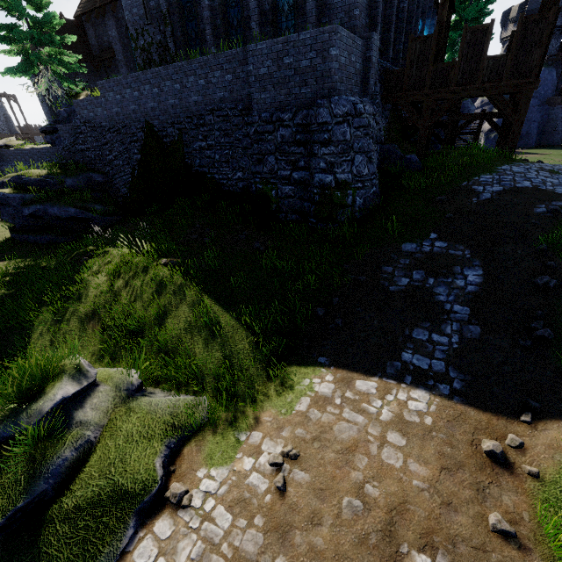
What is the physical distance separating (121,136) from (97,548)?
18.1m

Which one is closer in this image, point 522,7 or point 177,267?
point 177,267

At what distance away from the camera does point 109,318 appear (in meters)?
8.70

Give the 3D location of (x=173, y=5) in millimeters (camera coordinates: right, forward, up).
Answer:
(-5981, 15625, 15308)

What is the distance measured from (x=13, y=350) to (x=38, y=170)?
13815mm

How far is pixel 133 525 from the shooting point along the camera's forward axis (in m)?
4.25

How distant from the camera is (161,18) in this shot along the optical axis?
1655 centimetres

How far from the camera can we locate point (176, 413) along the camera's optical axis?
576cm

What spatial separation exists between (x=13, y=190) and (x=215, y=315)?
1739 centimetres

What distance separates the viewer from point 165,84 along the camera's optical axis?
13.1 meters

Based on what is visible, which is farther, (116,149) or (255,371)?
(116,149)

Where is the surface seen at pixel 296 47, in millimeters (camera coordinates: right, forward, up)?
(526, 9625, 7986)

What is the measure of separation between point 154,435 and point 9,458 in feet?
6.72

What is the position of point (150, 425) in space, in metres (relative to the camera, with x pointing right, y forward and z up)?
(-2.52, 5.44, -2.80)

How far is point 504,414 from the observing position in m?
4.94

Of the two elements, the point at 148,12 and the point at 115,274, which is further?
the point at 148,12

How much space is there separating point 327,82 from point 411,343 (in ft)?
29.4

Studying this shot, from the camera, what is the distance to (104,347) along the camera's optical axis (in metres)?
7.95

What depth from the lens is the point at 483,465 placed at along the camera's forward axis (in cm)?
436

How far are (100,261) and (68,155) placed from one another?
1275 centimetres

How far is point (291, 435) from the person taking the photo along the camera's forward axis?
17.1 ft

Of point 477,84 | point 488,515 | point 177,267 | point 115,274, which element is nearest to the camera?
point 488,515

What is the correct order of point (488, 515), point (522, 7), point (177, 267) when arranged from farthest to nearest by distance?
point (522, 7), point (177, 267), point (488, 515)
